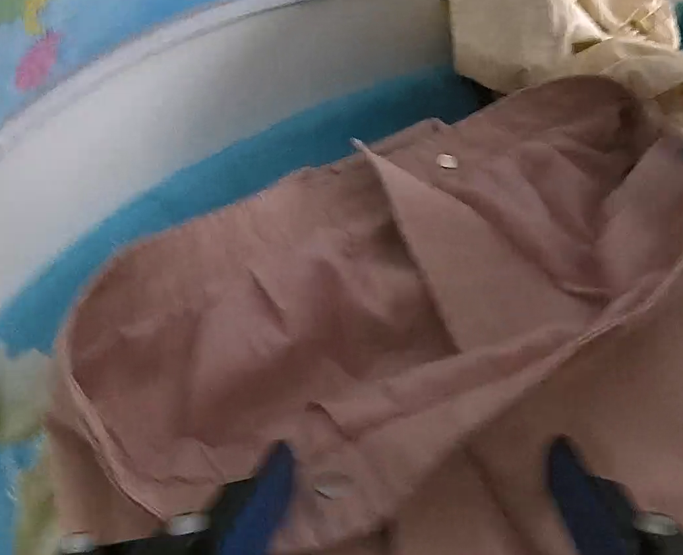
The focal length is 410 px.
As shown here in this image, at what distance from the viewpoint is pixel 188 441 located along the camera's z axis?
140 mm

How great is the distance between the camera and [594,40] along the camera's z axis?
20.5cm

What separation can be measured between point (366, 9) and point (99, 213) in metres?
0.231

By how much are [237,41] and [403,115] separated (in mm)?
146

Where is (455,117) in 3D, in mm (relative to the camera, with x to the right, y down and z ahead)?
(92, -141, 327)

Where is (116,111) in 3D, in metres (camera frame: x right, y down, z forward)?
(-0.141, -0.106, 0.211)

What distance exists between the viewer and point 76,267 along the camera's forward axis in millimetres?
235

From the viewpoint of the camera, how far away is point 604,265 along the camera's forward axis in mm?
143

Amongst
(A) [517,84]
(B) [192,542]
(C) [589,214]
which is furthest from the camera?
(A) [517,84]

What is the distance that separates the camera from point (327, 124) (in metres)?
0.293

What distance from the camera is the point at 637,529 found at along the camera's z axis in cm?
5.3

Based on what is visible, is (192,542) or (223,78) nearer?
(192,542)

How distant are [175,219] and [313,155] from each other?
0.107m

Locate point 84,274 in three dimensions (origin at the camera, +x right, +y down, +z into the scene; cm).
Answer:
(-17.4, -0.9, 23.8)

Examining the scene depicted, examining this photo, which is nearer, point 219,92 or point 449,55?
point 219,92

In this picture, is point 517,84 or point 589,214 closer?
point 589,214

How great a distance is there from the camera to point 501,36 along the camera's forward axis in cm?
21.0

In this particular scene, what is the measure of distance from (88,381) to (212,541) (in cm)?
12.1

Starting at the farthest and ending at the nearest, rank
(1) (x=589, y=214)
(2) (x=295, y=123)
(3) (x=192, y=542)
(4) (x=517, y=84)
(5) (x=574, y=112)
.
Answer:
1. (2) (x=295, y=123)
2. (4) (x=517, y=84)
3. (5) (x=574, y=112)
4. (1) (x=589, y=214)
5. (3) (x=192, y=542)

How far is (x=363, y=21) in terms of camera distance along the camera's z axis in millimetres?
265

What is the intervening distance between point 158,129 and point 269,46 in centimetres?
8.8

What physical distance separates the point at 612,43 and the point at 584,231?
15.7 cm

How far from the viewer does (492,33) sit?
21.3 cm
